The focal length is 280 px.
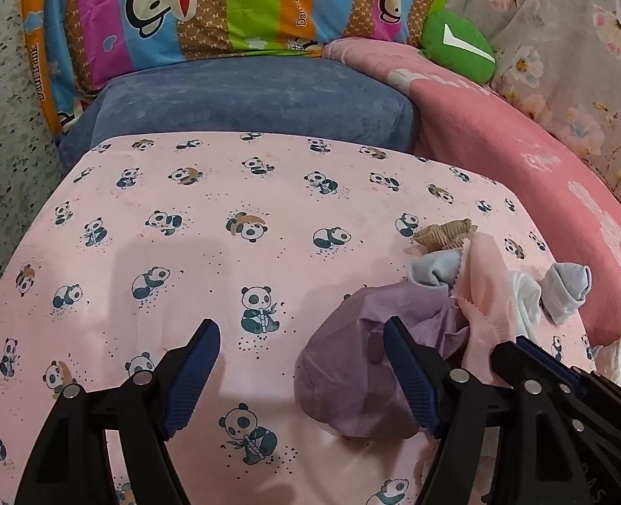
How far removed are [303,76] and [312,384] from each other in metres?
0.651

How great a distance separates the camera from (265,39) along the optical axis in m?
0.601

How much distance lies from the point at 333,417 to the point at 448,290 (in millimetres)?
97

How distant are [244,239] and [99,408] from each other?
165 mm

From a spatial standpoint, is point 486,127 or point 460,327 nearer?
point 460,327

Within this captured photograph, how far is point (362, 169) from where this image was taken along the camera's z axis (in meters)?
0.293

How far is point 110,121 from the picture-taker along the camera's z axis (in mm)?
328

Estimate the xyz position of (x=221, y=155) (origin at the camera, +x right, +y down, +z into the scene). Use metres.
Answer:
(-0.098, -0.108, 0.281)

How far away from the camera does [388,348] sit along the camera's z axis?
0.346 ft

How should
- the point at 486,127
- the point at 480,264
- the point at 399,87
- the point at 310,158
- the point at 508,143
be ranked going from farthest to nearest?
the point at 399,87
the point at 486,127
the point at 508,143
the point at 310,158
the point at 480,264

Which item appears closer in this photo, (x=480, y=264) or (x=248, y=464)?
(x=248, y=464)

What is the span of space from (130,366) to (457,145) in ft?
2.068

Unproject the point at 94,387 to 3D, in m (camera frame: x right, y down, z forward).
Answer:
(-0.136, 0.087, 0.119)

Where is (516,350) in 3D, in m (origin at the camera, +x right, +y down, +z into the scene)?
(0.100, 0.048, 0.099)

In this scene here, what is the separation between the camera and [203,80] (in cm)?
45.1

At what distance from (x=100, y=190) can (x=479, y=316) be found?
0.344 meters

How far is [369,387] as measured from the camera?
4.48 inches

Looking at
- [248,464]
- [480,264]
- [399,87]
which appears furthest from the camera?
[399,87]

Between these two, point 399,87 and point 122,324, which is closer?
point 122,324

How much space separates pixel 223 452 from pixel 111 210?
8.98 inches

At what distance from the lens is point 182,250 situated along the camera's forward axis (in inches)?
7.68

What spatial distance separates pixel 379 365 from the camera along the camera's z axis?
0.117 meters

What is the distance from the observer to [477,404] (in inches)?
2.34
